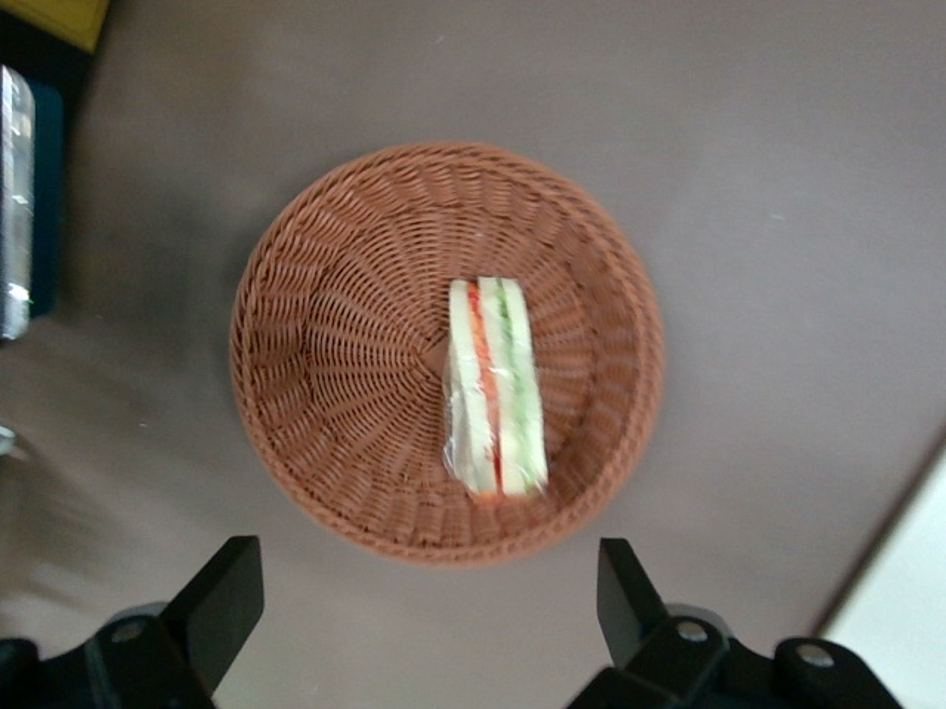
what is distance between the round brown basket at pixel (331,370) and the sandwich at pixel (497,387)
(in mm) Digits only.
149
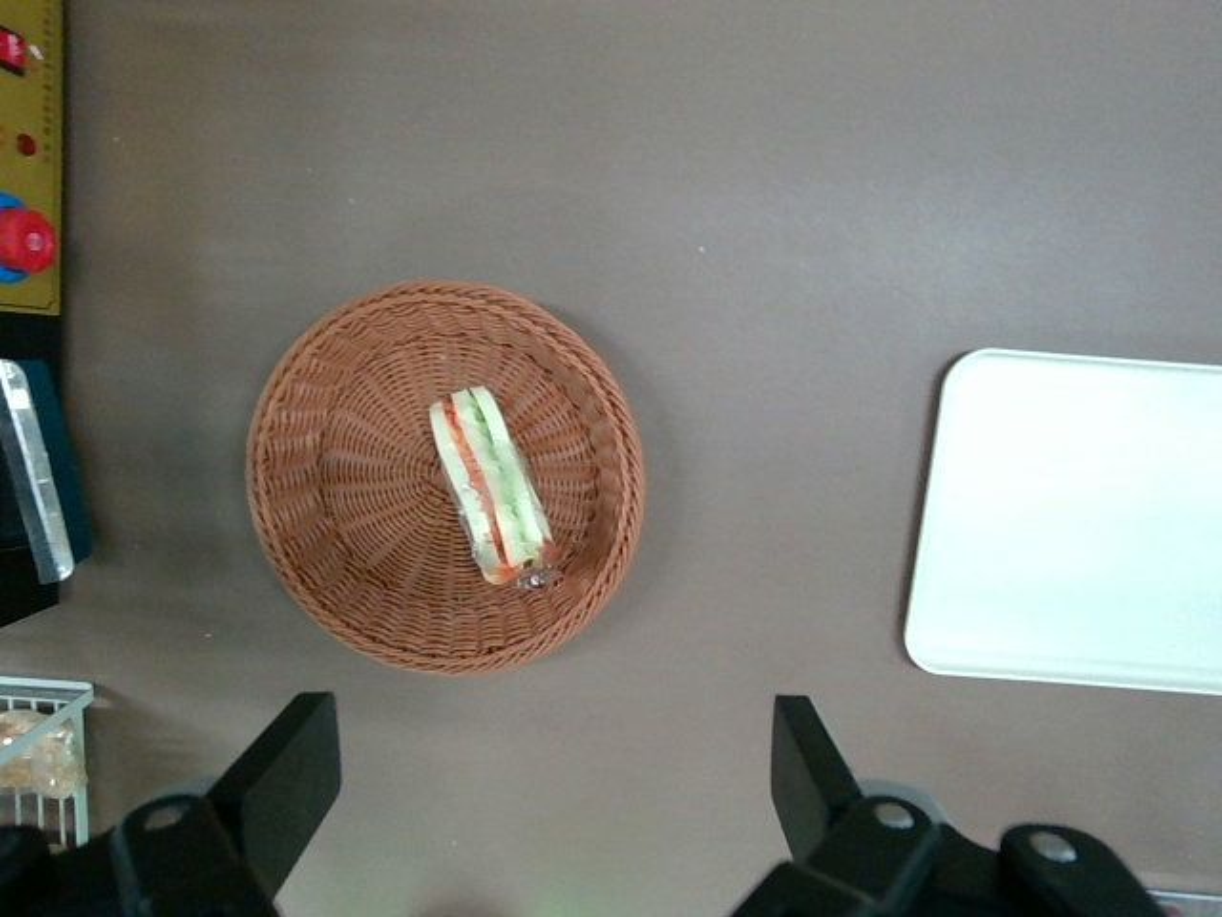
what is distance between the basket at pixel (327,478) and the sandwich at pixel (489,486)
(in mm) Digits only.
164
